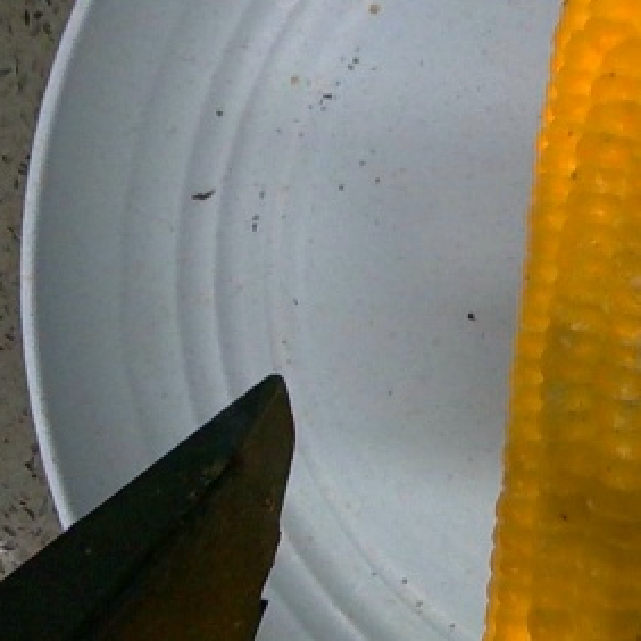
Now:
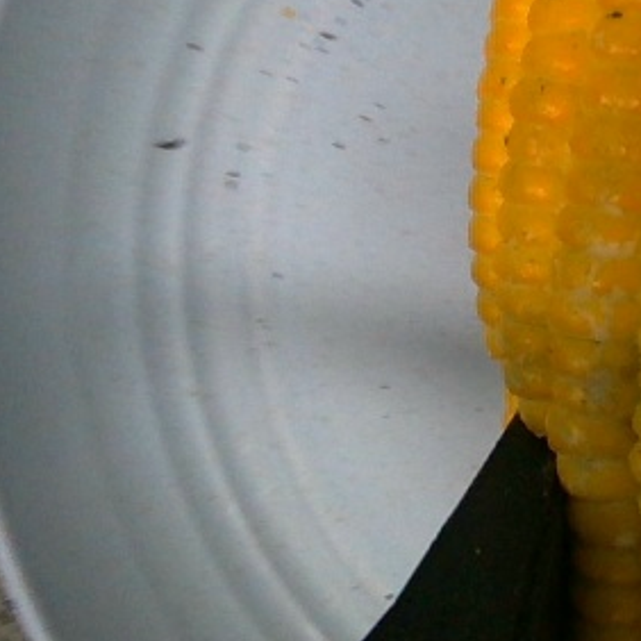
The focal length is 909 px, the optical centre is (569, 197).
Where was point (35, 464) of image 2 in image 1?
[99, 469]
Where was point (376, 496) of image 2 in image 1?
[388, 490]
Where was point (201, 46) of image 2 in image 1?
[225, 112]
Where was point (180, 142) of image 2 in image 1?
[211, 193]
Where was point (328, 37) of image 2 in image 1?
[328, 97]
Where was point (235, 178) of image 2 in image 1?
[257, 221]
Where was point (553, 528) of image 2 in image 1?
on the gripper
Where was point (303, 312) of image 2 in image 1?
[319, 332]
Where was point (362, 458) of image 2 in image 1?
[374, 456]
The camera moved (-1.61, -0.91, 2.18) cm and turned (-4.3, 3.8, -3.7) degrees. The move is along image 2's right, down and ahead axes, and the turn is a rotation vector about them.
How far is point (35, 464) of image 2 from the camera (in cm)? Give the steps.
Same point in image 1: (99, 469)
Lens distortion: too large to triangulate
Depth by eye ≈ 13.0 cm
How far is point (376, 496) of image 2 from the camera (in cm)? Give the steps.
Same point in image 1: (388, 490)
Lens distortion: small
Corrected for the turn = (388, 490) rotated by (4.3, -3.8, 3.7) degrees = (312, 406)
Shift in y = 406 − 496 = -90 px
Pixels from centre = 406 − 197 = 209 px
Depth = (focal length × move down − pixels from centre × move ahead) ÷ shift = (909 × (-0.91) − 209 × 2.18) ÷ (-90) = (-827.19 − 455.62) ÷ (-90) = -1282.81 ÷ (-90) = 14.3 cm
